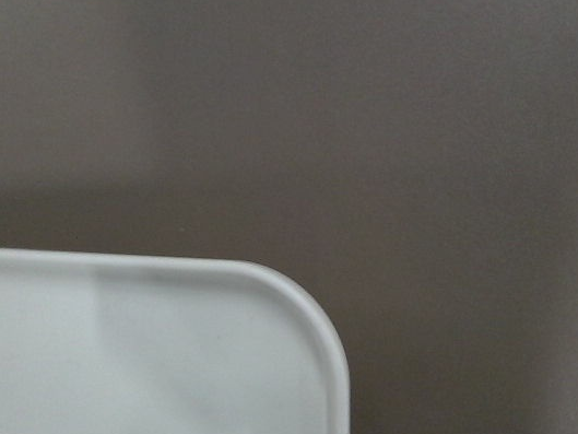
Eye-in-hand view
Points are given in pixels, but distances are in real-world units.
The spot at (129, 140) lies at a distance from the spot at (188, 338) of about 90 mm.
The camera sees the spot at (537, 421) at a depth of 184 mm.
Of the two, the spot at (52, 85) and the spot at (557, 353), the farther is the spot at (52, 85).
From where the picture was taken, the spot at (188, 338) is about 201 mm away.
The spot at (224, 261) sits 207 mm from the camera.
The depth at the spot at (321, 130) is 202 mm.
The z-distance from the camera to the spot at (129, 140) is 223 mm.
